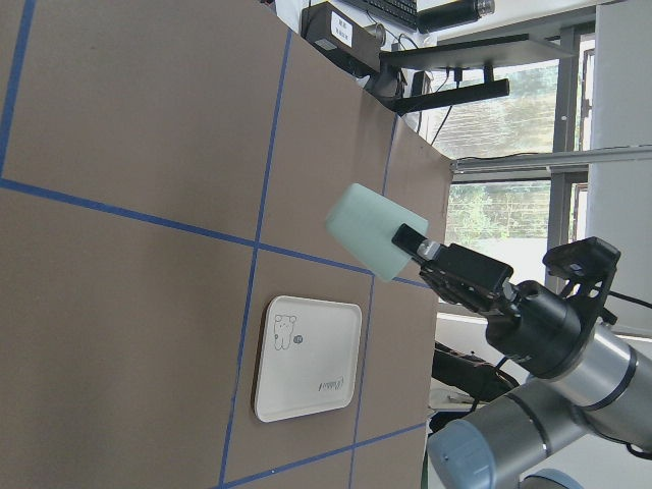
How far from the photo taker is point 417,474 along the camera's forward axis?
1361 millimetres

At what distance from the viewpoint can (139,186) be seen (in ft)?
2.066

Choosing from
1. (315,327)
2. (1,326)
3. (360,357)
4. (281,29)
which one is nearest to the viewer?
(1,326)

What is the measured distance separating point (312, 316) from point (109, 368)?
414mm

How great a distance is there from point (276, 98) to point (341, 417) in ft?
2.229

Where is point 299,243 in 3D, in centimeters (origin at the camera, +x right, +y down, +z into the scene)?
(-5.1, -0.5, 89.8)

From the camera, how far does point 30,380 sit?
532mm

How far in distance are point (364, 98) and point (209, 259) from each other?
21.57 inches

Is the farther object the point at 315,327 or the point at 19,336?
the point at 315,327

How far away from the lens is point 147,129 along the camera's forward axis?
25.02 inches

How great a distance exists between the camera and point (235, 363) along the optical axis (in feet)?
2.566

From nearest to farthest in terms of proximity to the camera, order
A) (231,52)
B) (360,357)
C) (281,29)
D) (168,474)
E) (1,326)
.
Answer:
(1,326), (168,474), (231,52), (281,29), (360,357)

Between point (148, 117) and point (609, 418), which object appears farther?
point (148, 117)

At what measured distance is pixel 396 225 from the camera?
0.484 metres

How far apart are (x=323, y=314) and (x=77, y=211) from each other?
20.66 inches

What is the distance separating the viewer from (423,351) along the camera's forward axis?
4.461ft

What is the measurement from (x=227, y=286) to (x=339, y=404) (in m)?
0.427

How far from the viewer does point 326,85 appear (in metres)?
0.946

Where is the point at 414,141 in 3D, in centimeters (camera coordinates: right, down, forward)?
(23.5, -28.1, 126.0)

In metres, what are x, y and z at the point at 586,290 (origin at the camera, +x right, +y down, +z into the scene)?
(0.246, 0.042, 0.446)

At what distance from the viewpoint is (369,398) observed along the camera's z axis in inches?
44.53

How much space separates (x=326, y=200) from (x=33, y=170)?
0.546 metres
